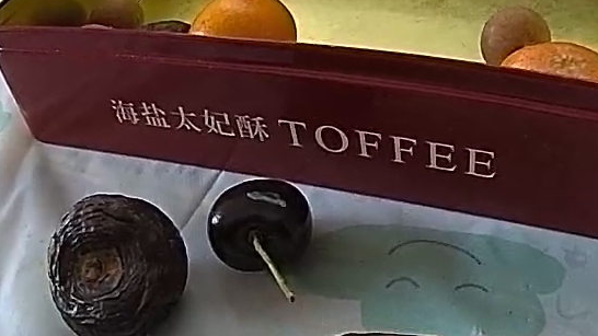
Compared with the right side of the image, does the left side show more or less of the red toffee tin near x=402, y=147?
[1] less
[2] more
[1]
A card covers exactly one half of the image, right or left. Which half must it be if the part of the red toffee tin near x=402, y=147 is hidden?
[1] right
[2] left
[1]
